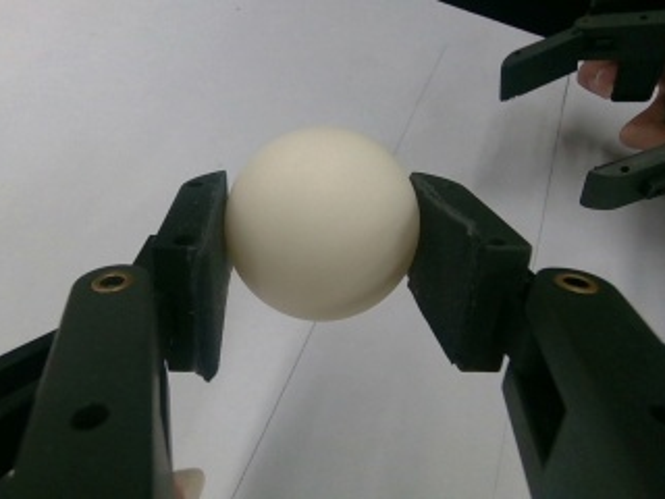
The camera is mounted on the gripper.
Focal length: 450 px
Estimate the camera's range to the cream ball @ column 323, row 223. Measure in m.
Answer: Around 0.083 m.
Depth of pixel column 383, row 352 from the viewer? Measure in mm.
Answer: The camera is 206 mm from pixel column 383, row 352.
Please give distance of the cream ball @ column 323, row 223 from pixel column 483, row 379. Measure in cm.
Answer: Somewhere around 15.8 cm.
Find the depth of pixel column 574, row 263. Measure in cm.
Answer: I'd estimate 26.0 cm.
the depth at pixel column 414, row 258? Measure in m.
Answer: Depth: 0.100 m.
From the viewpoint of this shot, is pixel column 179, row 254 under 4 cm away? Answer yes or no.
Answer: No.
